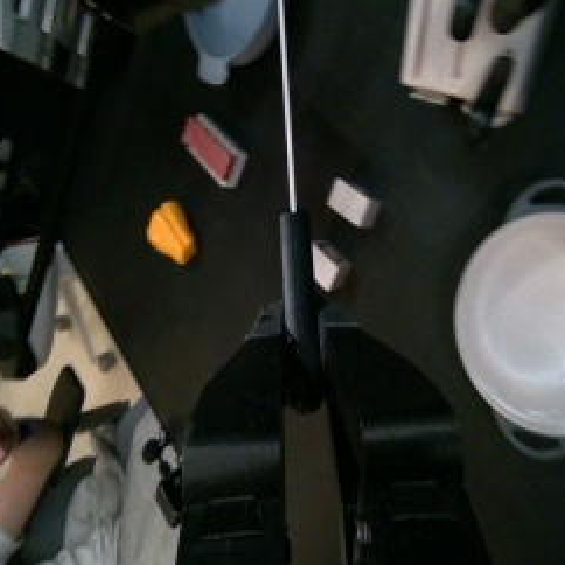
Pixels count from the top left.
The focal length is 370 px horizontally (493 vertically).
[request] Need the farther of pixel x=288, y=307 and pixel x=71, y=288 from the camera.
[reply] Probably pixel x=71, y=288.
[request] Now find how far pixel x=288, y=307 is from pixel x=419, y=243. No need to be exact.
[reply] Just about 261 mm.
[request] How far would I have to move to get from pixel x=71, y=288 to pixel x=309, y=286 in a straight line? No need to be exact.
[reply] It's about 1816 mm.
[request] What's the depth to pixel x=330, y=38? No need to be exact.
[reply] The depth is 387 mm.
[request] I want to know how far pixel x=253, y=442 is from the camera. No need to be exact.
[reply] Maybe 73 mm.
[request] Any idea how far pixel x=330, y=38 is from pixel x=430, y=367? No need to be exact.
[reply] About 273 mm, straight-line.
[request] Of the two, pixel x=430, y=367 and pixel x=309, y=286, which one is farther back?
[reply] Pixel x=430, y=367 lies farther out.
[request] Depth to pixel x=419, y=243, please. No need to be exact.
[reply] Pixel x=419, y=243 sits about 347 mm away.
